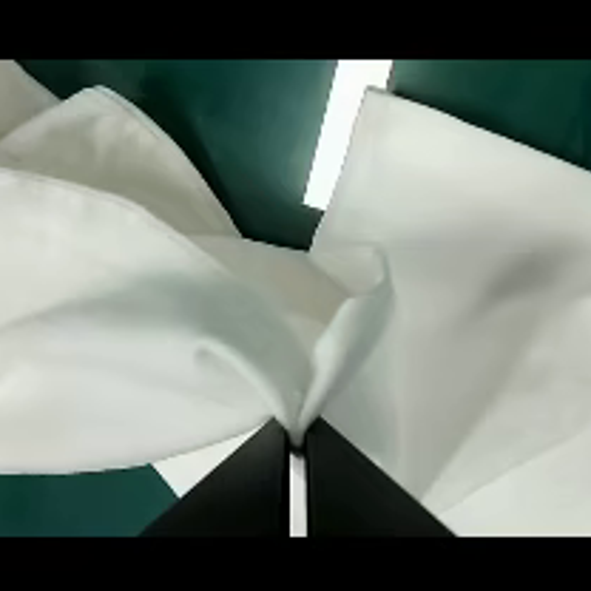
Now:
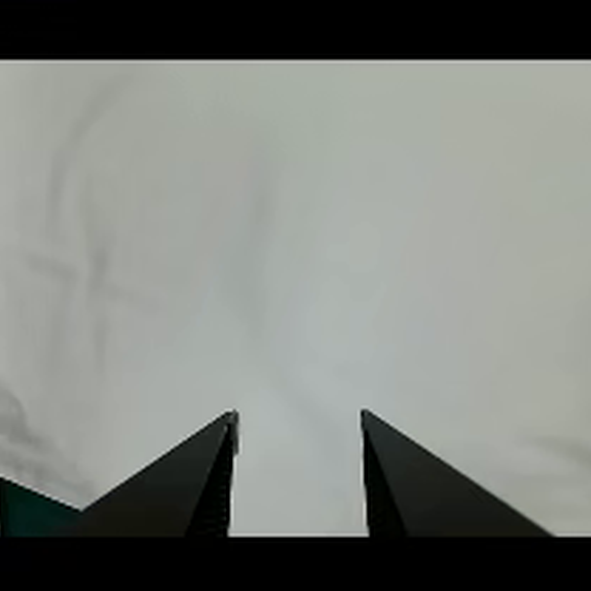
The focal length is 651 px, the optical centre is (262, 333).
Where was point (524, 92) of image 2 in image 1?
out of view
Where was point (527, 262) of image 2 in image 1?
out of view
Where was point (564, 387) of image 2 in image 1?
out of view
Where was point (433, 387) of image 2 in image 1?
out of view
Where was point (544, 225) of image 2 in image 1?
out of view
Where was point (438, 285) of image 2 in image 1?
out of view
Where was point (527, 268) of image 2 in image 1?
out of view
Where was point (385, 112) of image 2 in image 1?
out of view
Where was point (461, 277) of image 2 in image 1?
out of view
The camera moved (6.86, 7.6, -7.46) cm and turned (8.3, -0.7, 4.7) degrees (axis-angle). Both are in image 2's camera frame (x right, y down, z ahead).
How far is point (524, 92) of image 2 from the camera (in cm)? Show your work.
In image 1: out of view, so can't triangulate
Estimated depth ≈ 28.1 cm
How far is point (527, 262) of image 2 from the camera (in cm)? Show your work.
In image 1: out of view, so can't triangulate
Estimated depth ≈ 29.4 cm
